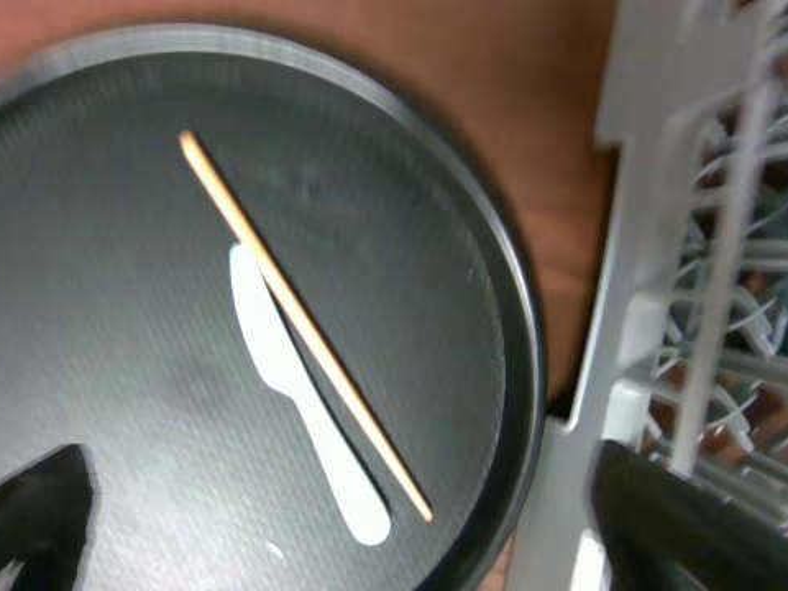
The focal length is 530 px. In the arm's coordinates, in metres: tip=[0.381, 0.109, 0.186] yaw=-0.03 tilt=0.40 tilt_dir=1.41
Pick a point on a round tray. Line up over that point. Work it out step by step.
Round tray: pixel (38, 335)
Where the gripper would land: (324, 345)
Gap right in the image ≈ -0.151 m
Gap up in the image ≈ 0.005 m
Image right, in the arm's axes = (cos(yaw), sin(yaw)) = (cos(-0.03), sin(-0.03)) = (1.000, -0.030)
Image up, in the arm's axes = (-sin(yaw), cos(yaw)) = (0.030, 1.000)
Move = gap right · image right + gap up · image up = -0.151 · (1.000, -0.030) + 0.005 · (0.030, 1.000) = (-0.151, 0.010) m
New position = tip + move = (0.381, 0.109) + (-0.151, 0.010) = (0.230, 0.119) m
Distance to move = √((-0.151)² + 0.010²) = 0.151 m
Lined up to begin with (within 0.02 m)? 0.151 ≥ 0.02, so no
